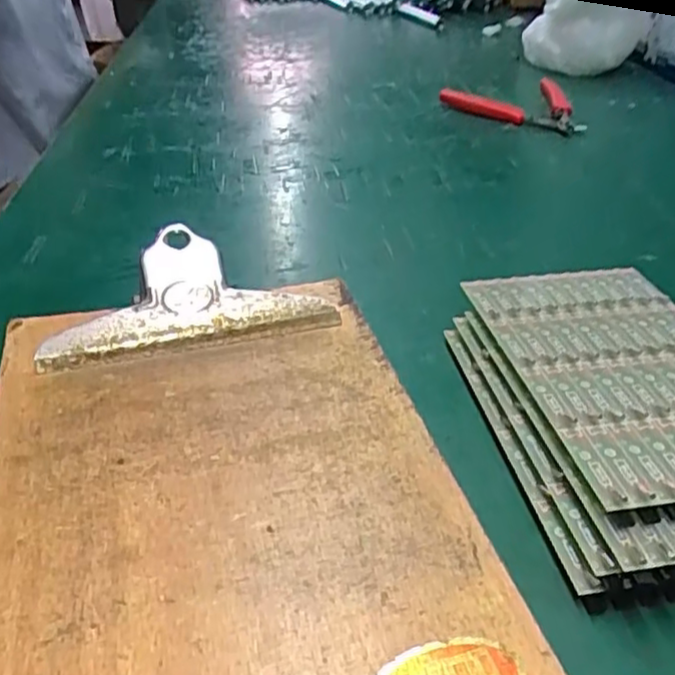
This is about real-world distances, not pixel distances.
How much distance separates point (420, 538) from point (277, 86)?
53.9 cm

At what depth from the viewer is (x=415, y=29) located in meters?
0.926

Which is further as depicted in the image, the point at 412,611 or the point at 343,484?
the point at 343,484

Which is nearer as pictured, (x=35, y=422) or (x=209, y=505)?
(x=209, y=505)

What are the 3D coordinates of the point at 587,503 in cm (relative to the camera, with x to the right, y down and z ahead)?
(7.3, 4.8, 19.7)

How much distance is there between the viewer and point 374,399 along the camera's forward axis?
248 millimetres

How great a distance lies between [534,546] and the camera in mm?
206

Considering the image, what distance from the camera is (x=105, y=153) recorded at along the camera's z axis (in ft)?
1.551

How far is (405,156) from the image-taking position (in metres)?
0.471

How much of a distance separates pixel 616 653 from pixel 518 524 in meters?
0.045

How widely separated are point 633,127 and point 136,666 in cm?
54.2

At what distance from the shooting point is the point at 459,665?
16.6 cm

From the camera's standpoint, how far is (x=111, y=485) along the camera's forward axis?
213 millimetres

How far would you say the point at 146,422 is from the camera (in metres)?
0.236

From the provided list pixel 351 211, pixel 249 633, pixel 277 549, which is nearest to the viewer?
pixel 249 633

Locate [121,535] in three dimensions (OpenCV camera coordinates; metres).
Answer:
(-0.063, 0.058, 0.196)

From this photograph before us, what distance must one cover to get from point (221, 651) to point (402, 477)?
0.077 metres

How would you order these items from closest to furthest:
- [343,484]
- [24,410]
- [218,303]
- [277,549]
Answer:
1. [277,549]
2. [343,484]
3. [24,410]
4. [218,303]

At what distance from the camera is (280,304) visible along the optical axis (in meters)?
0.285

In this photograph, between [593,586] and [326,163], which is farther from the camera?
[326,163]

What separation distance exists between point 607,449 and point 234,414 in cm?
12.3

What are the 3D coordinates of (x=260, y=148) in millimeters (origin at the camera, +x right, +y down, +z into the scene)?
(-55, -136, 486)

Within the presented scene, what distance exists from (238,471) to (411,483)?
0.056m
